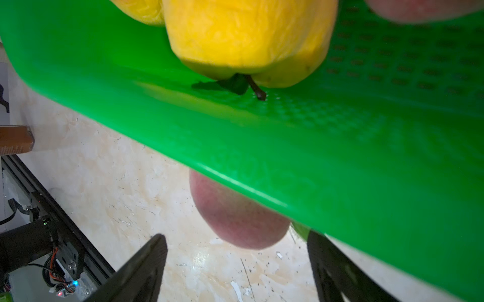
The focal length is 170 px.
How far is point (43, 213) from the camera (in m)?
0.34
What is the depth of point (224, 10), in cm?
5.4
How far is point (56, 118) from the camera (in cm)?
29.3
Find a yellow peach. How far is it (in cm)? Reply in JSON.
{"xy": [249, 34], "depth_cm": 5.6}
